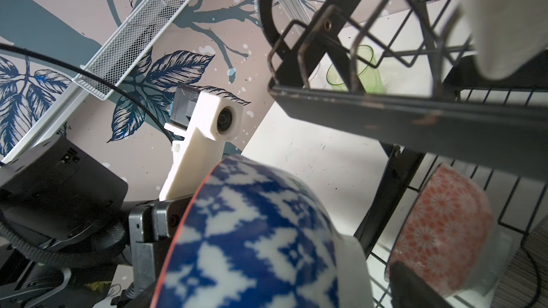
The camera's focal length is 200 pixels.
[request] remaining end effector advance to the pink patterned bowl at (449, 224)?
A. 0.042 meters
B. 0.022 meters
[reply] A.
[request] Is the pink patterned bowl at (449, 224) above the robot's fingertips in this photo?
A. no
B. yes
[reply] B.
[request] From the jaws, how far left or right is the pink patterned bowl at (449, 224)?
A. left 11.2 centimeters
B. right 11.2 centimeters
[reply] B.
